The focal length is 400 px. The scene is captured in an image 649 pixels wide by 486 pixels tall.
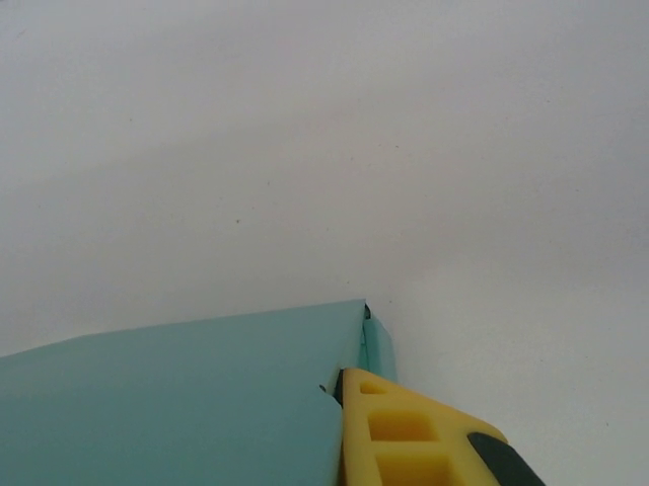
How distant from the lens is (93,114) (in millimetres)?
270

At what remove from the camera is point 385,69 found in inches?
9.19

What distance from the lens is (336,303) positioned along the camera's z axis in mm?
203

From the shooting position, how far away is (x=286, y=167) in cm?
22.9

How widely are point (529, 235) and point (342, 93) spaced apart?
0.131 m

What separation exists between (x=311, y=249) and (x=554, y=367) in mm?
127

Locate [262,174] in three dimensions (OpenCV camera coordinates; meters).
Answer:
(-0.038, -0.039, 0.231)

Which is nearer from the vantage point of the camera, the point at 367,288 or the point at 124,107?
the point at 367,288

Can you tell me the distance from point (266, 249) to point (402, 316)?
8.1 cm

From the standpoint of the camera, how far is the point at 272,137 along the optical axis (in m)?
0.236

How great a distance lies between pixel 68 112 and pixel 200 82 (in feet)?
0.330

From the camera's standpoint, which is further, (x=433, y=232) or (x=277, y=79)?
(x=277, y=79)

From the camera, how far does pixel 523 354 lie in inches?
7.10

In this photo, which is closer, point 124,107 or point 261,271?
point 261,271

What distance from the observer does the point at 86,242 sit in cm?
24.2

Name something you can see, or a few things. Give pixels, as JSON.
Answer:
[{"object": "box", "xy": [183, 405]}]

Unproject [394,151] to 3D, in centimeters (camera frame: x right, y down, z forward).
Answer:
(3.8, -5.0, 21.9)

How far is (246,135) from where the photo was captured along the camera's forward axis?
0.788 ft
